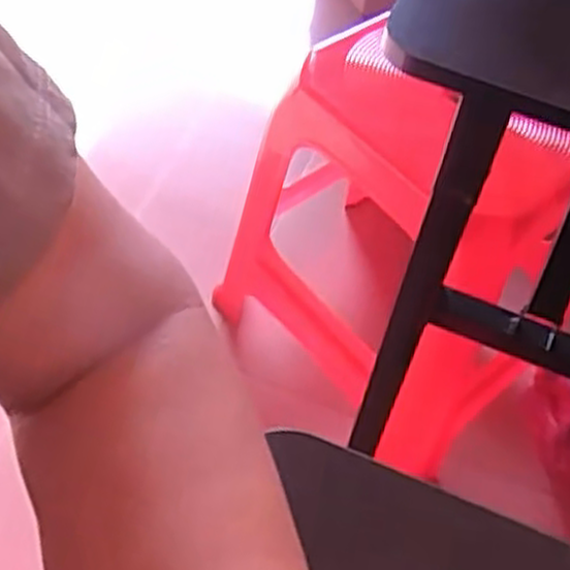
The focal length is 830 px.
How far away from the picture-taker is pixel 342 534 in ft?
1.005

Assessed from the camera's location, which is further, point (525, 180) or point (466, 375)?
point (466, 375)

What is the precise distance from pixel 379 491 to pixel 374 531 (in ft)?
0.047

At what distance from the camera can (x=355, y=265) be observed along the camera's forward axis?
4.031 ft

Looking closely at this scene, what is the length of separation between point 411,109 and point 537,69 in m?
0.321

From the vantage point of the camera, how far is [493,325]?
65.9 centimetres

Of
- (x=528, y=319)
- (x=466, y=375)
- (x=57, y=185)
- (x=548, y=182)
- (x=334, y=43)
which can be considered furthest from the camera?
(x=466, y=375)

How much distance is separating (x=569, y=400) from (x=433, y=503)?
91.7cm

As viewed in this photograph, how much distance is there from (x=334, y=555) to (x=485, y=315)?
38.7cm

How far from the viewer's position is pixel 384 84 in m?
0.901

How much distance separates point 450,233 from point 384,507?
0.295 metres

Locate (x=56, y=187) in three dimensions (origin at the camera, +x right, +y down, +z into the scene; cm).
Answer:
(-6.4, -2.7, 23.0)

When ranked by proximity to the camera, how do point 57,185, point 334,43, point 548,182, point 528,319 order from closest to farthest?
point 57,185, point 528,319, point 548,182, point 334,43

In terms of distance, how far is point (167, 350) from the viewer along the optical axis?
0.267m

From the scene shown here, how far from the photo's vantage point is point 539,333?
650mm

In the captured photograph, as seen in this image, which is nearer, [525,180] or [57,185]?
[57,185]

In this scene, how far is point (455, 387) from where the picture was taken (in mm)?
1086

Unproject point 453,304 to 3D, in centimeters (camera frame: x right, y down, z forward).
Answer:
(13.3, 1.4, 65.4)

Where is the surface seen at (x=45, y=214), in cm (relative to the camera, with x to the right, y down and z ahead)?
(-6.6, -2.0, 22.7)

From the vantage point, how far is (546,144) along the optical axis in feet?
2.669

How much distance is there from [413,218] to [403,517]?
0.564 metres

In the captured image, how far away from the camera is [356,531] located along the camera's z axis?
12.06 inches
